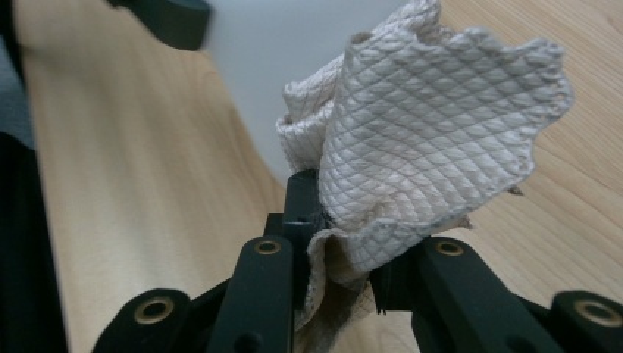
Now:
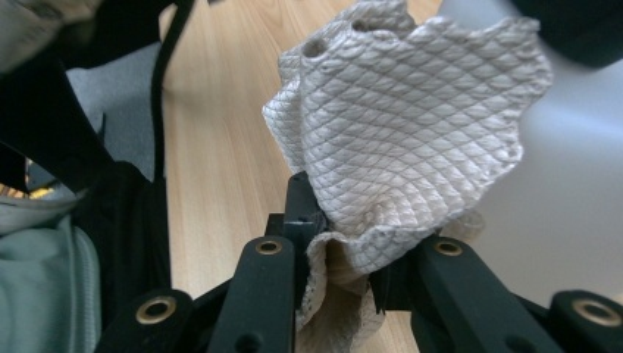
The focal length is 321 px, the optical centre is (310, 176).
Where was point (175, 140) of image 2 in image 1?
[39, 94]
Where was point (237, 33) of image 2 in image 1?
out of view
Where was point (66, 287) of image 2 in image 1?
out of view
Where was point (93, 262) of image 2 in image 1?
out of view
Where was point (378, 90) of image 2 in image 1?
moved
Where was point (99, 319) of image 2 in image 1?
out of view
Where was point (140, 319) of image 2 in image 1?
on the gripper
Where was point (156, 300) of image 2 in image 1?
on the gripper
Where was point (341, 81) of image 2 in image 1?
moved
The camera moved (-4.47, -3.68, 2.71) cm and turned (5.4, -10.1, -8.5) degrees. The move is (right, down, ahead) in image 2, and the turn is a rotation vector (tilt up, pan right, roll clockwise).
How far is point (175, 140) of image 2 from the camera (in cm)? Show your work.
Match in image 1: (39, 94)
Lens distortion: small
Corrected for the turn = (39, 94) rotated by (-5.4, 10.1, 8.5) degrees = (139, 103)
Disparity in y = 103 - 140 = -37 px
Pixels from centre = 103 - 176 = -73 px
Depth = (focal length * move down - pixels from centre * move ahead) / disparity = (321 * (-3.68) - (-73) * 2.71) / (-37) = (-1181.28 - (-197.83)) / (-37) = -983.45 / (-37) = 26.6 cm
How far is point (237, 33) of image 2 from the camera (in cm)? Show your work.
Match in image 1: out of view, so can't triangulate
Depth by eye: about 32.9 cm
